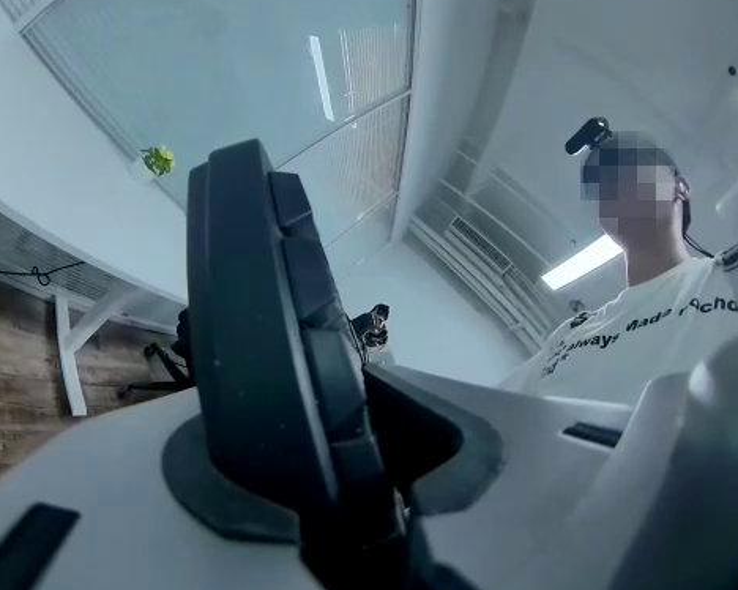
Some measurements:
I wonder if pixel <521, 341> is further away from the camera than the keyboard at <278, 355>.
Yes
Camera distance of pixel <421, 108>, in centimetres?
Close to 132.6 centimetres.
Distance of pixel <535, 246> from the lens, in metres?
Its depth is about 2.519 metres.
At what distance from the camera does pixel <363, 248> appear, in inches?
Roughly 104.4 inches.
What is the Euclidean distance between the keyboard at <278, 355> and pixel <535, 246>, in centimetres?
317.9 centimetres or so.
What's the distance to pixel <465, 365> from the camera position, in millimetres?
Roughly 3081 millimetres from the viewpoint.
